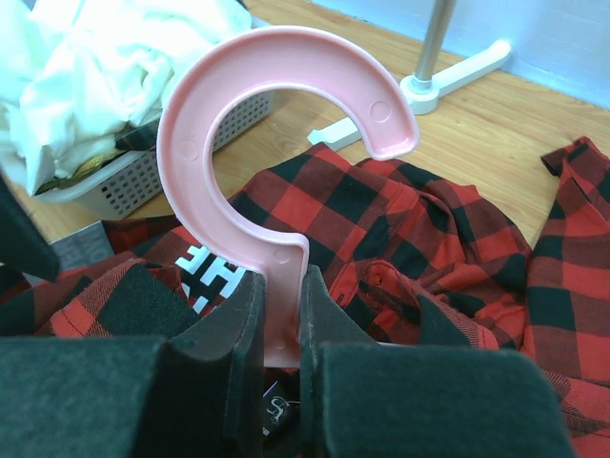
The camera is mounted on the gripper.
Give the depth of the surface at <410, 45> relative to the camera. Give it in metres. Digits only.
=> 0.637
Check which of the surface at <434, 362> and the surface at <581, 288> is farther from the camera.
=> surface at <581, 288>
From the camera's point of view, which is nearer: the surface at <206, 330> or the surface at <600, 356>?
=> surface at <206, 330>
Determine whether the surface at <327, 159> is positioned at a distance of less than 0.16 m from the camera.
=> no
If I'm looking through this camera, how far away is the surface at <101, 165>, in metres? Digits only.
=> 0.356
